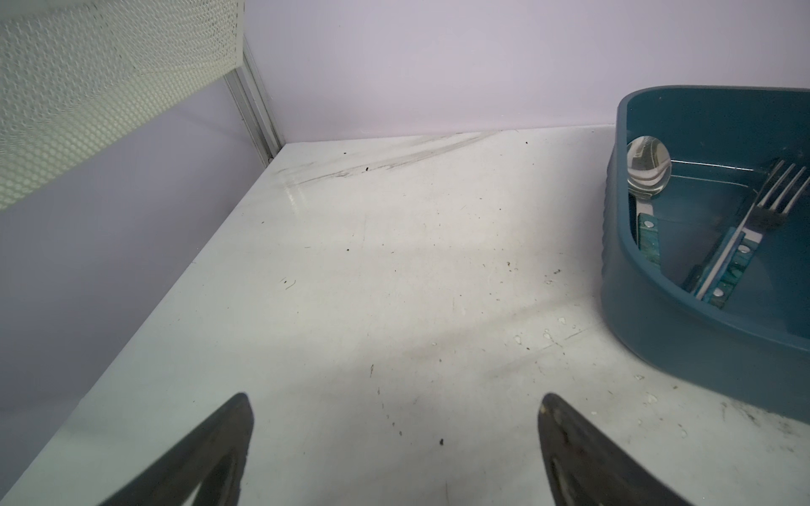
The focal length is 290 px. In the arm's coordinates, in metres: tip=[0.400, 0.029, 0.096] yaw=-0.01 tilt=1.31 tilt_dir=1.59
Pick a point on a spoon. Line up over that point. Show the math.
Spoon: at (649, 168)
Where the gripper would land: (416, 476)
Gap right in the picture ≈ 0.221 m
Gap up in the picture ≈ 0.190 m
Picture right, in the arm's axes = (cos(yaw), sin(yaw)) = (cos(-0.01), sin(-0.01)) = (1.000, -0.010)
Picture up, in the arm's axes = (-sin(yaw), cos(yaw)) = (0.010, 1.000)
Move = gap right × picture right + gap up × picture up = 0.221 × (1.000, -0.010) + 0.190 × (0.010, 1.000) = (0.223, 0.188) m
Target = tip + move = (0.400, 0.029) + (0.223, 0.188) = (0.623, 0.217) m
Length of the move = √(0.223² + 0.188²) = 0.292 m
Lined up already (within 0.02 m)? 0.292 ≥ 0.02, so no
